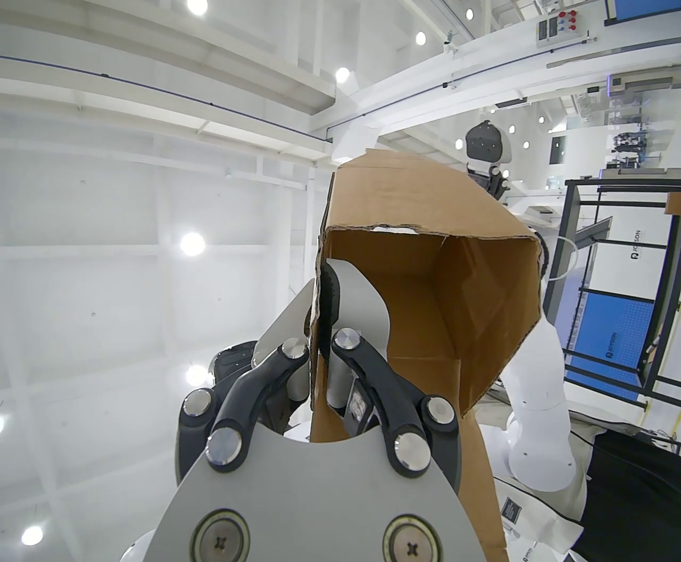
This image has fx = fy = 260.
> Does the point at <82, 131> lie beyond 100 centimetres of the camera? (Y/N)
Y
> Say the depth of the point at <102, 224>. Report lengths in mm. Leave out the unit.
3671
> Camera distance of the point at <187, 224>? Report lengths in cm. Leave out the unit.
432.8
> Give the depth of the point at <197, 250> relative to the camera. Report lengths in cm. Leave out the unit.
449.1
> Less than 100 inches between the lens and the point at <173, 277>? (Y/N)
N
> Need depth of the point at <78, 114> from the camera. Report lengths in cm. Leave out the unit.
318.7
